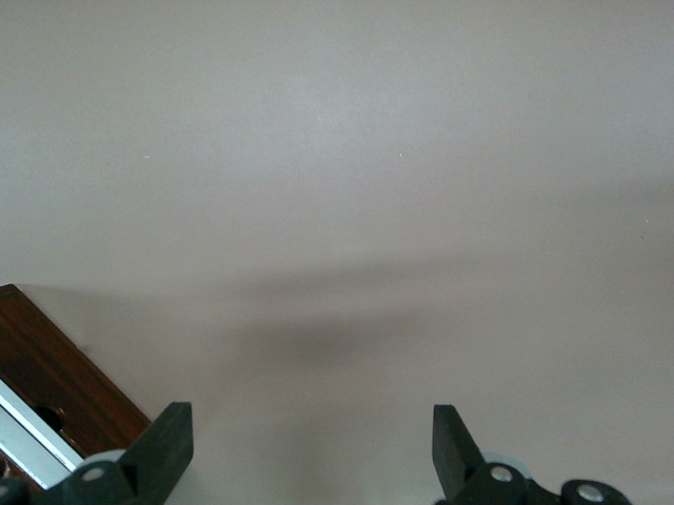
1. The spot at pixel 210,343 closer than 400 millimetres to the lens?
no
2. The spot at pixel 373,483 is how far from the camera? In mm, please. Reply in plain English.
From where the picture was taken, the spot at pixel 373,483 is about 650 millimetres away.
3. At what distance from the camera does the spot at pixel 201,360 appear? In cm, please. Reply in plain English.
From the lens, the spot at pixel 201,360 is about 59.9 centimetres away.
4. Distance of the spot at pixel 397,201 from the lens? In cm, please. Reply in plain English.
Seen from the camera, the spot at pixel 397,201 lies at a depth of 54.9 centimetres.
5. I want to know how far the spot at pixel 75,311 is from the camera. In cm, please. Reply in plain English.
From the lens, the spot at pixel 75,311 is about 58.1 centimetres away.
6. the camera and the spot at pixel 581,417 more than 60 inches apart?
no
